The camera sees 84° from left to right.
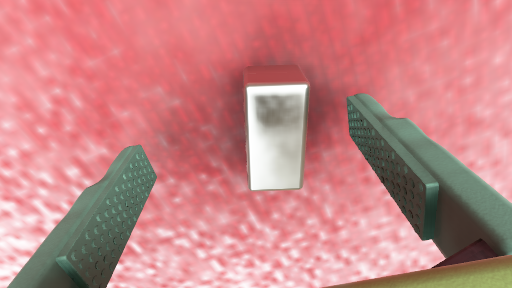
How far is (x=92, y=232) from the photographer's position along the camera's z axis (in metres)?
0.098

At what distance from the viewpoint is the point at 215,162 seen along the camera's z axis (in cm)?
18.1

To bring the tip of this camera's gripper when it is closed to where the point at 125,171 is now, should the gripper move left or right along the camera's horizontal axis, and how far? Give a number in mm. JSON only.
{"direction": "left", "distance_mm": 53}

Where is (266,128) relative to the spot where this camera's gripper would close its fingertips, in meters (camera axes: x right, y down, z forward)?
(0.010, -0.005, -0.013)

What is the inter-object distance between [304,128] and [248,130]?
0.026 metres

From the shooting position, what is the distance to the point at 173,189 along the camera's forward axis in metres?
0.191

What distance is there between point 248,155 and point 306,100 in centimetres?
3.9

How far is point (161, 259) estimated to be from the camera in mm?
224

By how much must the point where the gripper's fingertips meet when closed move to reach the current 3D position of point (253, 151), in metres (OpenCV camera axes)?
(0.004, 0.006, -0.007)

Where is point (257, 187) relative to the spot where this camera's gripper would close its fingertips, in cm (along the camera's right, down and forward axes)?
(0.6, 2.5, 0.3)

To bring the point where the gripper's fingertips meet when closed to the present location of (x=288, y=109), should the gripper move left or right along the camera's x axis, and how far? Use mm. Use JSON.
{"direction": "right", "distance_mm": 20}

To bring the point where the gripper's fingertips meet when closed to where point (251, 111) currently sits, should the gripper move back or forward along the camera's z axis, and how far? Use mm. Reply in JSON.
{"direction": "back", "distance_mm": 18}

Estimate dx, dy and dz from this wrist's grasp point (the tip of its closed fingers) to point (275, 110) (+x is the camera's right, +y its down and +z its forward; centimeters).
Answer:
(1.4, -1.3, -1.8)

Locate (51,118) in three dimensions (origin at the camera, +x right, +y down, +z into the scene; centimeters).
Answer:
(-11.8, -1.5, 16.4)

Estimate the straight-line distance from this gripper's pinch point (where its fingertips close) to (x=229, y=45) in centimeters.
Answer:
4.9

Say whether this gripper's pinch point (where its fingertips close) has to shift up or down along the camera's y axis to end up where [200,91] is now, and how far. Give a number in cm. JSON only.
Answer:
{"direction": "up", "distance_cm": 2.7}

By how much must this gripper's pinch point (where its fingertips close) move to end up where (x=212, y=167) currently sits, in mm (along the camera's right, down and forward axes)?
(-23, 17, 37)

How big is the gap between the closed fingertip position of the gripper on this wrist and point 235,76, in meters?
0.036

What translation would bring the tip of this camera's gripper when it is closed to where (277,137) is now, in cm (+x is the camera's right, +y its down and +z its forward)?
(1.6, -0.1, -1.1)

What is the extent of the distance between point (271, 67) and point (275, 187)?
0.204 ft
